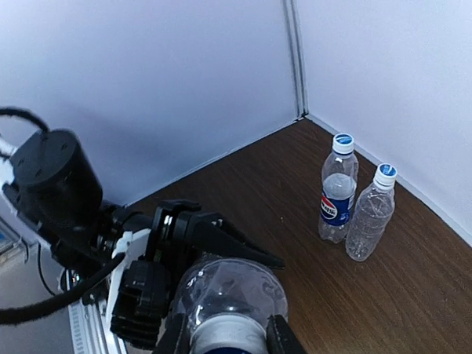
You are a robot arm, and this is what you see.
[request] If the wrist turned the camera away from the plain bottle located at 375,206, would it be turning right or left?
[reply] left
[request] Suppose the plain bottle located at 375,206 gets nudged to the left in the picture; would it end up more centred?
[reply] yes
